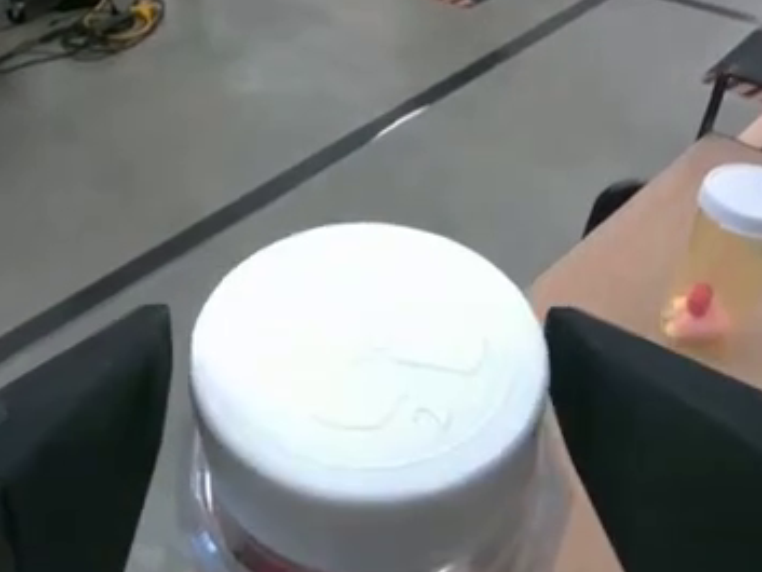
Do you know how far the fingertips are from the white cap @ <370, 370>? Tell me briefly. Around 0.7 in, I'd say.
